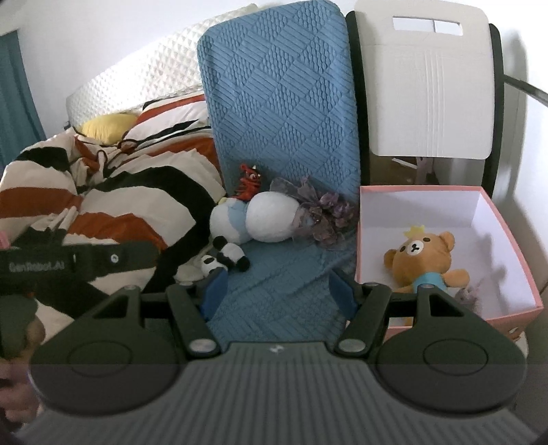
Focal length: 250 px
Identify whichever of the striped duvet located at (x=120, y=192) and the yellow pillow located at (x=106, y=127) lies farther from the camera. yellow pillow
Let's figure out how wide the orange tiger toy located at (x=248, y=181) is. (in cm) 5.1
Looking at this photo, what's the depth of the panda plush located at (x=226, y=257), in cm? 52.0
Which object, the blue mat located at (x=274, y=294) or the brown bear plush located at (x=423, y=257), has more distance to the camera? blue mat
Is the backrest located at (x=277, y=103) nearer to the camera than the orange tiger toy located at (x=248, y=181), or the other way round? backrest
How far apart are the brown bear plush located at (x=423, y=257) and the backrest located at (x=277, y=103) in real space, point to point, in cm? 40.0
Judging from the image, how far is the striped duvet located at (x=120, y=192) from the orange tiger toy located at (x=248, y=181), in cm? 37.0
